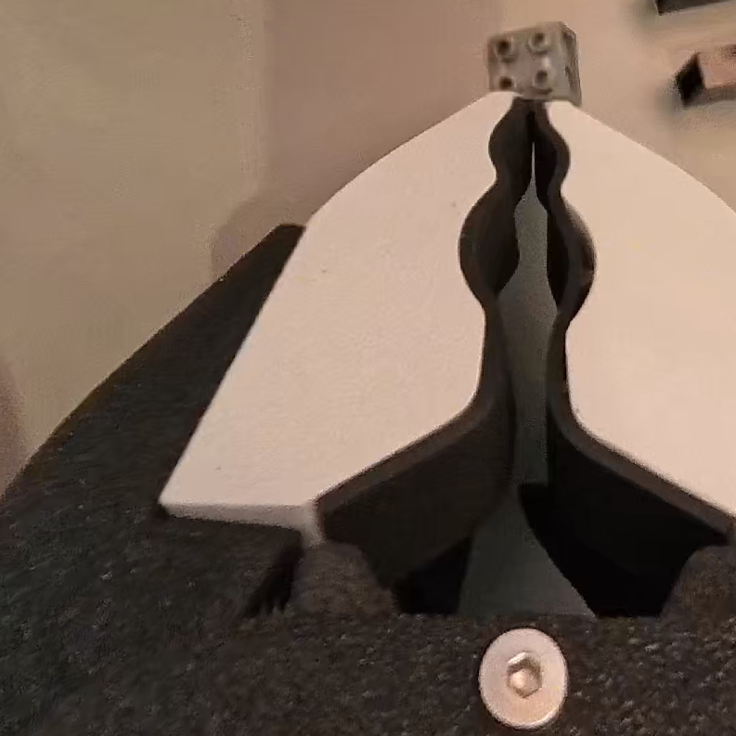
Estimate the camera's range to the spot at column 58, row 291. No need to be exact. 0.16 meters
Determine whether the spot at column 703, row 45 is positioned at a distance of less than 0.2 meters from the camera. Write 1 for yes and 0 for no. 1
